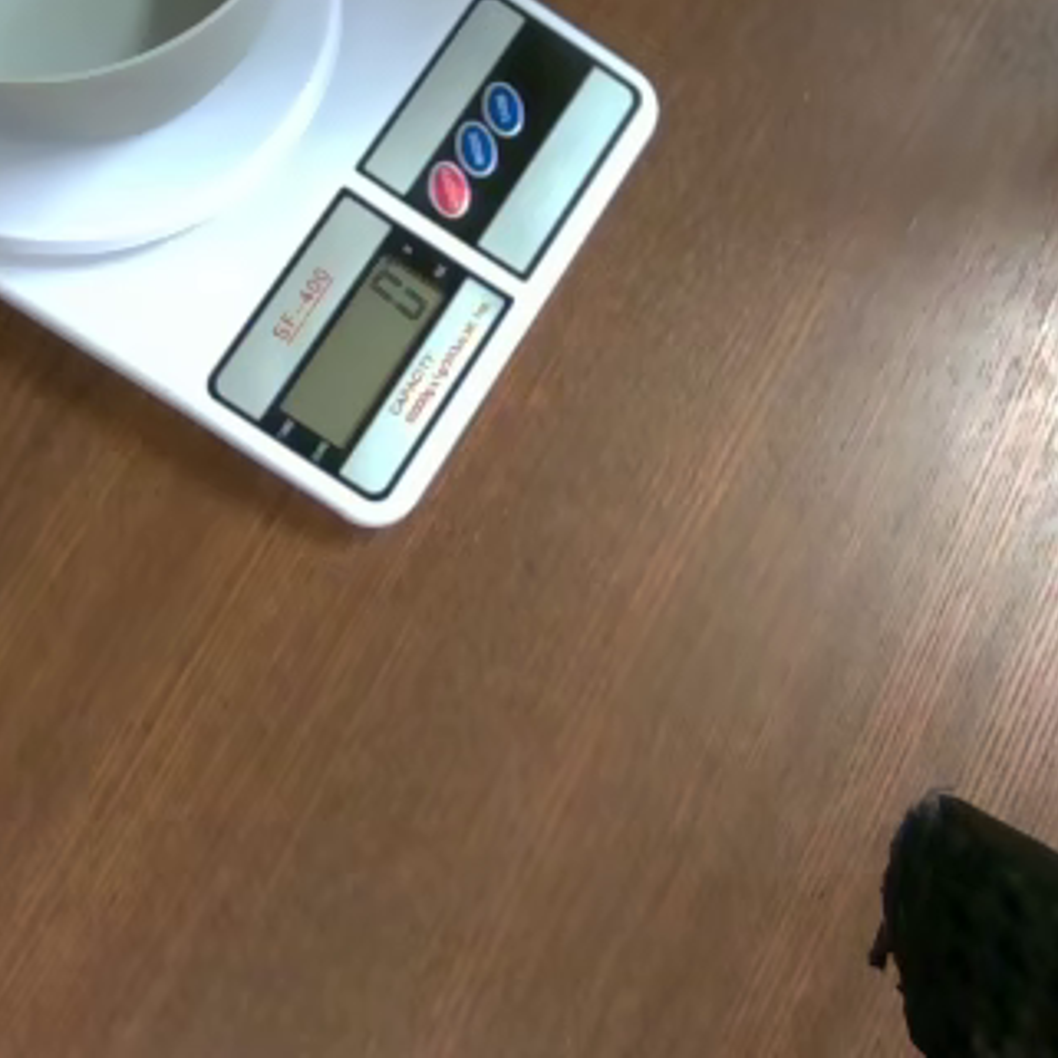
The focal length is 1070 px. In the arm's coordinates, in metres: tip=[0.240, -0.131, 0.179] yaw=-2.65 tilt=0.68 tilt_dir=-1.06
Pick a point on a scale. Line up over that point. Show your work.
Scale: at (298, 252)
Spot straight below the gripper: (412, 755)
Error right in the image ≈ -0.031 m
Error up in the image ≈ 0.131 m
Image right, in the arm's axes = (cos(yaw), sin(yaw)) = (cos(-2.65), sin(-2.65)) = (-0.882, -0.472)
Image up, in the arm's axes = (-sin(yaw), cos(yaw)) = (0.472, -0.882)
Move = error right × image right + error up × image up = -0.031 × (-0.882, -0.472) + 0.131 × (0.472, -0.882) = (0.089, -0.101) m
New position = tip + move = (0.240, -0.131) + (0.089, -0.101) = (0.329, -0.232) m
Length of the move = √(0.089² + (-0.101)²) = 0.135 m
Lined up to begin with (within 0.02 m)? 0.135 ≥ 0.02, so no
